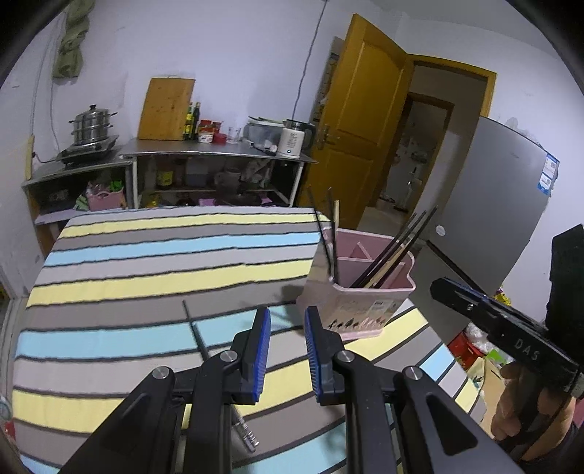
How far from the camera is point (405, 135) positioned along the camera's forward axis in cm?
289.4

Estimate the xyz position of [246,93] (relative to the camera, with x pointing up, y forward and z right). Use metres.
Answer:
(1.136, 1.263, -0.299)

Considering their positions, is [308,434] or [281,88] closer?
[308,434]

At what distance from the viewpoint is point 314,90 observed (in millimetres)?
1454

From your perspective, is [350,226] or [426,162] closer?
[350,226]

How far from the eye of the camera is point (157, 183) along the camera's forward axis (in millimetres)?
1235

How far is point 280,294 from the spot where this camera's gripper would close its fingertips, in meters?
0.249

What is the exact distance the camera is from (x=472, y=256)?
81.6 centimetres

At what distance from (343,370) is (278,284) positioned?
0.326m

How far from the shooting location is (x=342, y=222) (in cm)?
208.3

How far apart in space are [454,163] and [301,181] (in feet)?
6.763

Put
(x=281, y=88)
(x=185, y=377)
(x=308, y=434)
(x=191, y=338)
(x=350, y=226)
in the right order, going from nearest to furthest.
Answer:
(x=185, y=377)
(x=308, y=434)
(x=191, y=338)
(x=281, y=88)
(x=350, y=226)

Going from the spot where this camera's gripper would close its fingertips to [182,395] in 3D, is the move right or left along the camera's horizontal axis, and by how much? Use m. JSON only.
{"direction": "left", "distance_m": 0.035}

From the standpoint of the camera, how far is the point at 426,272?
41.77 inches

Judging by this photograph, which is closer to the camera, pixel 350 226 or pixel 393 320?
pixel 393 320

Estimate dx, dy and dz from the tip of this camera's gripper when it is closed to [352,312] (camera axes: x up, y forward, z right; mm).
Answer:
(-44, 162, 87)

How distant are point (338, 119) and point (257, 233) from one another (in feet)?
4.231

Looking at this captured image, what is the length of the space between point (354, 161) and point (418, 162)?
2620mm

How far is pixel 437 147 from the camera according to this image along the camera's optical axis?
7.132 ft

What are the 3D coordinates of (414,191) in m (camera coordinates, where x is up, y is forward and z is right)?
(1.125, 3.451, 2.234)

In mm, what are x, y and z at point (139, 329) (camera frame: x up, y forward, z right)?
(-103, 248, -207)

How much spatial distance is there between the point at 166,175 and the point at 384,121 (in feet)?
5.675

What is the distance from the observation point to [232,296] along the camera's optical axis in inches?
13.63

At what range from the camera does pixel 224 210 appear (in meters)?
0.575

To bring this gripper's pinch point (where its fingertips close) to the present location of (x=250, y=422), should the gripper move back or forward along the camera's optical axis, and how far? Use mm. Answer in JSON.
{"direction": "forward", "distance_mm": 67}

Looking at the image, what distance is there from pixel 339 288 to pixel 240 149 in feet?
4.011

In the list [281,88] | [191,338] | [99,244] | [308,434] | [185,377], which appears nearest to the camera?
[185,377]
